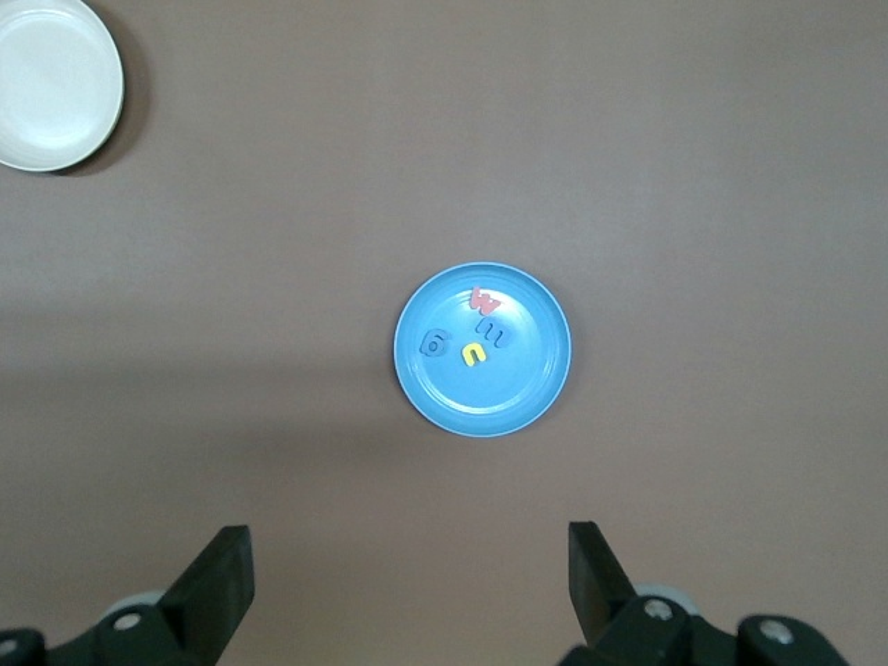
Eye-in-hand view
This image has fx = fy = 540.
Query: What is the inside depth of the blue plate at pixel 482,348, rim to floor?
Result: roughly 0.6 inches
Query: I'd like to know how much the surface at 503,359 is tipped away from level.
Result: roughly 1°
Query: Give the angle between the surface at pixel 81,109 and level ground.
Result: roughly 0°
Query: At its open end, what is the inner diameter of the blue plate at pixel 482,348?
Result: roughly 7.2 inches
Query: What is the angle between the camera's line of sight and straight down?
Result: roughly 5°
